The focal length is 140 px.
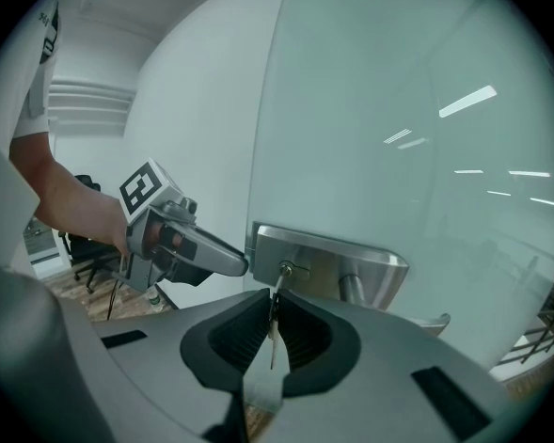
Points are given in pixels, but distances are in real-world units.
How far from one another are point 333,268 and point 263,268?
0.077m

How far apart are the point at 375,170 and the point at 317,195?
6.4 centimetres

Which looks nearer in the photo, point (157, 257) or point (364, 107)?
point (364, 107)

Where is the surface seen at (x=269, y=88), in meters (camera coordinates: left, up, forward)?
(0.008, 0.155, 0.129)

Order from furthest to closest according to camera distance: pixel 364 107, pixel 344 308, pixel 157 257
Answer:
pixel 157 257 > pixel 364 107 > pixel 344 308

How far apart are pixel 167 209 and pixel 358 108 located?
0.241m

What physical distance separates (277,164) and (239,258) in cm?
11.3

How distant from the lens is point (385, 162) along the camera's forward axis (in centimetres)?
11.5

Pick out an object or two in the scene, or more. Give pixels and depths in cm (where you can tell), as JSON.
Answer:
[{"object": "keyhole", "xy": [287, 270], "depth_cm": 15.0}, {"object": "silver lock plate", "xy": [331, 258], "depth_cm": 13.8}, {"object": "key", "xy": [275, 323], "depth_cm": 10.0}, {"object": "glass door", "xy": [393, 118]}]

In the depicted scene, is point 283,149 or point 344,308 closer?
point 344,308

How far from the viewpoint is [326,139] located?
0.127 m

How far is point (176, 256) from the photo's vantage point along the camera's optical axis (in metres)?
0.141

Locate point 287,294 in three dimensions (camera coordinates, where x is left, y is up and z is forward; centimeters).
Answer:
(-0.7, -5.1, 9.3)

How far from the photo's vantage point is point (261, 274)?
163 millimetres

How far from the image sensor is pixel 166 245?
14.2 centimetres

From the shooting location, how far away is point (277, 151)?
0.471 feet

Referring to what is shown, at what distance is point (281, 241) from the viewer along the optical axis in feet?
0.494

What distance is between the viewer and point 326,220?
14.5cm
